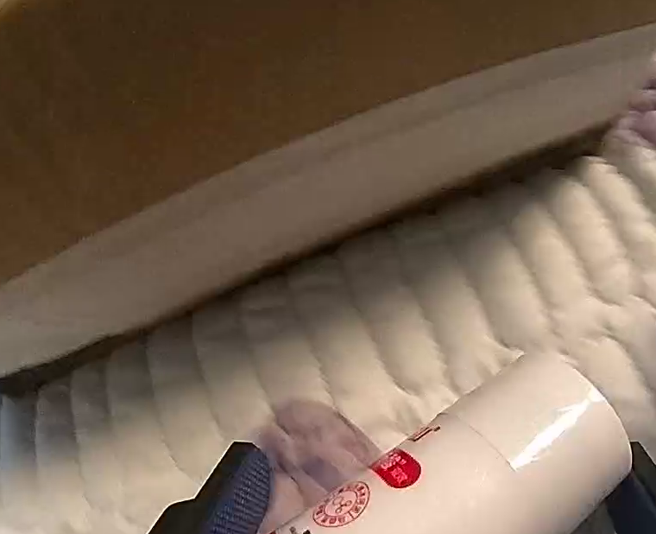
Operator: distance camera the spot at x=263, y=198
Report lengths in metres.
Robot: It's roughly 0.102 m from the lens.
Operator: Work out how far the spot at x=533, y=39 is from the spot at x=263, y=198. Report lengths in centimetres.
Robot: They're about 5.9 cm apart.
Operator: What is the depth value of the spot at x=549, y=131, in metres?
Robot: Looks like 0.122 m.
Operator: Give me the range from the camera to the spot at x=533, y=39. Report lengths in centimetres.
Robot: 8.7 cm.
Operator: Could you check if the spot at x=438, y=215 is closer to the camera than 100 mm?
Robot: no
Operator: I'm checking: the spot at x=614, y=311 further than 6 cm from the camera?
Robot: yes
